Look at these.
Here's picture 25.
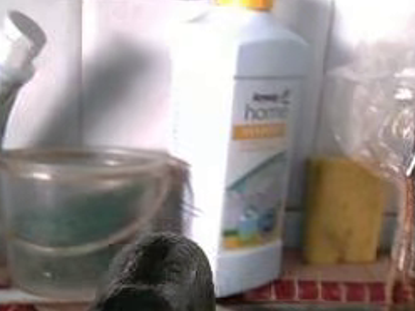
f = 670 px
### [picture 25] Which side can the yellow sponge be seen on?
right

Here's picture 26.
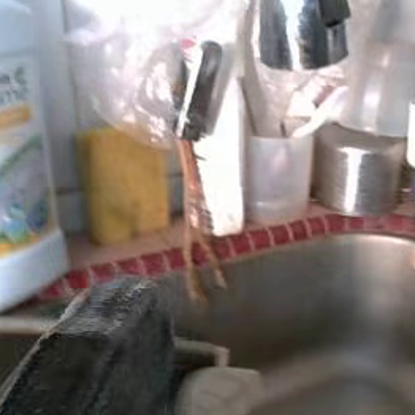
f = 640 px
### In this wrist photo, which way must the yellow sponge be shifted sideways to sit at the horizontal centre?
right

